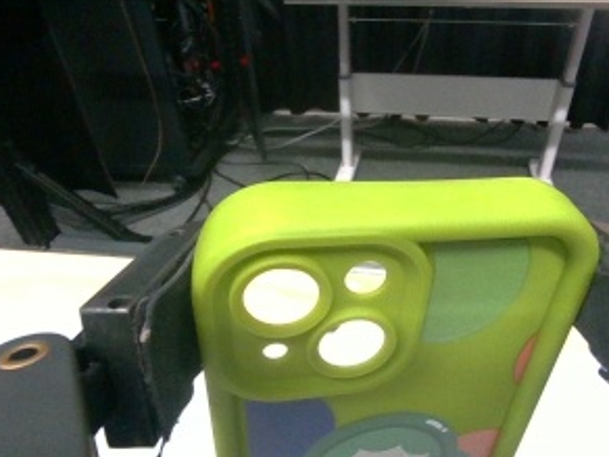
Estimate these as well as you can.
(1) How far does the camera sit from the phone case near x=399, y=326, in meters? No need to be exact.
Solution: 0.08 m.
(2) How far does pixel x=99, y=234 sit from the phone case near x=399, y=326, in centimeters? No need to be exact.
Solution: 167 cm.
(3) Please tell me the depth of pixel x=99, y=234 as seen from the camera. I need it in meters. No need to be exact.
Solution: 1.60 m.
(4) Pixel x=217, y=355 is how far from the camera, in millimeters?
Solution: 80 mm.
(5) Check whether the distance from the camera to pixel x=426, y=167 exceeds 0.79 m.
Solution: Yes.
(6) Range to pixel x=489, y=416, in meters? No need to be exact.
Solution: 0.09 m.
